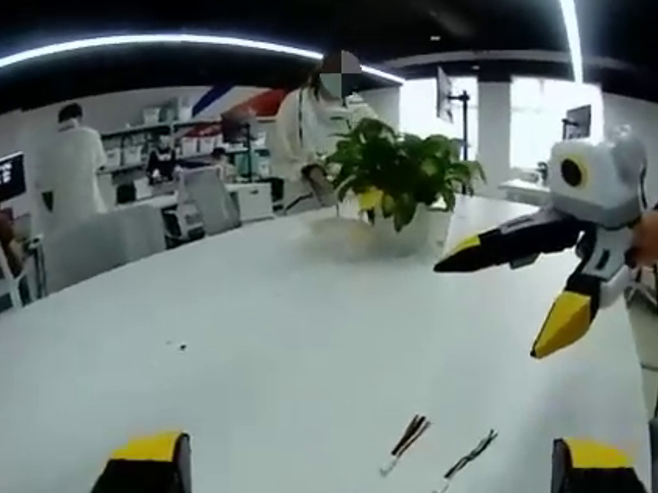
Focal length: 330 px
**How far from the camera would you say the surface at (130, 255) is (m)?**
1.02

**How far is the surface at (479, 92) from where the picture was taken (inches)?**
186

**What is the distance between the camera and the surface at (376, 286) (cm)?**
61

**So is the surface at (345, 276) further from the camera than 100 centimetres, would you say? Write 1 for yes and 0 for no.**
0

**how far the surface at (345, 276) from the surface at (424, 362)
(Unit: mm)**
313

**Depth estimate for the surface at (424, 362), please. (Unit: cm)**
37

